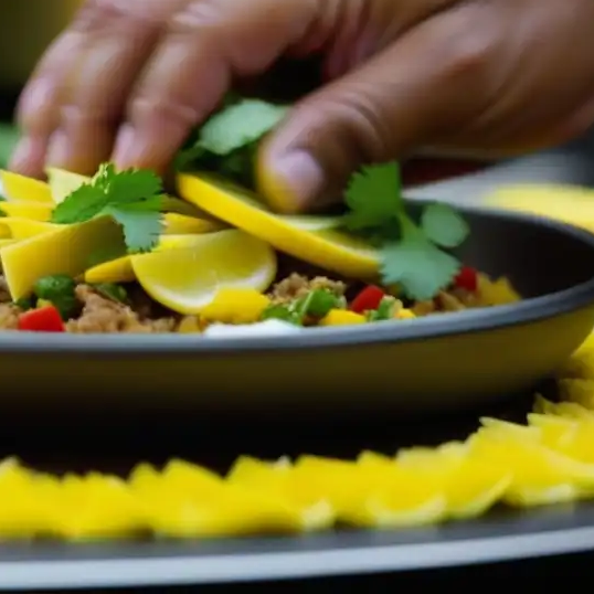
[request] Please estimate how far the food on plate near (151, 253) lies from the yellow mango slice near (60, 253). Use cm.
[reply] Roughly 2.5 cm in a straight line.
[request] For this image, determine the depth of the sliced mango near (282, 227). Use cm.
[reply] Close to 74.1 cm.
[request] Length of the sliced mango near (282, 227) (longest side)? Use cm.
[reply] Probably 6.1 cm.
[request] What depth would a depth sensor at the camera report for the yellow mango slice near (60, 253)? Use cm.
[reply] The camera is 72.7 cm from the yellow mango slice near (60, 253).
